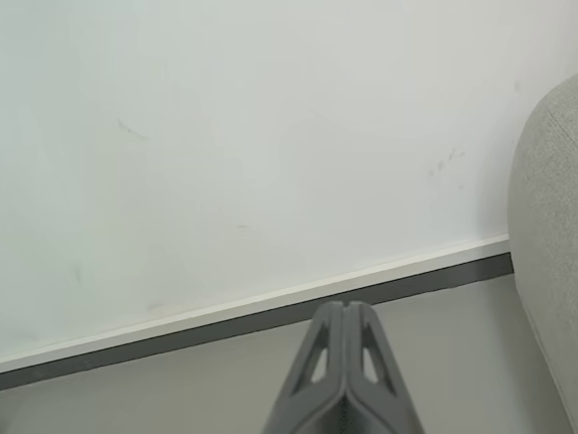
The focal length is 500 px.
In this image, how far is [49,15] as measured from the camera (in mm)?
596

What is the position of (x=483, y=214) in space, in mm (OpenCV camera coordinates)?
(270, -5, 668)

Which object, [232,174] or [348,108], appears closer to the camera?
[348,108]

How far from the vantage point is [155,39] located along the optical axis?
596 millimetres

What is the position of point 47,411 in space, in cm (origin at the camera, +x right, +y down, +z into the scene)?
(-41.7, 33.4, 85.7)

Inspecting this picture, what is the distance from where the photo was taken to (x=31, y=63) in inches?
24.71

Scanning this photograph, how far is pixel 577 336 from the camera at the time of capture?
1.002 feet

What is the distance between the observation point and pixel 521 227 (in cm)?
44.2

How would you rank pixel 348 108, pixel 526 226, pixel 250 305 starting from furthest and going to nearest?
pixel 250 305, pixel 348 108, pixel 526 226

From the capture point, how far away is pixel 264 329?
81.8 centimetres

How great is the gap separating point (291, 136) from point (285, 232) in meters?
0.144

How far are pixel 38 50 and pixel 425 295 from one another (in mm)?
594

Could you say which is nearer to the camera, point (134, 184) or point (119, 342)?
point (134, 184)

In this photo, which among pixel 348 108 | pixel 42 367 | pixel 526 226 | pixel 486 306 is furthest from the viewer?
pixel 42 367

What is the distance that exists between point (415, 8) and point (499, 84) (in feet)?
0.429

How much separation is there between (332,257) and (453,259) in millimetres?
180

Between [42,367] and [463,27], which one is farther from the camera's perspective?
[42,367]

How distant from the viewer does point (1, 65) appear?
2.073 feet

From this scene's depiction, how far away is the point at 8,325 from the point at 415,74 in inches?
30.45

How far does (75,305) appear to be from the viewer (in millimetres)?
832

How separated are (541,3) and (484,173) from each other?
20.3 cm

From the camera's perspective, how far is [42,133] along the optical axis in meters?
0.673

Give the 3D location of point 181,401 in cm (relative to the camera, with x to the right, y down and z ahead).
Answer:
(-16.9, 28.5, 75.7)
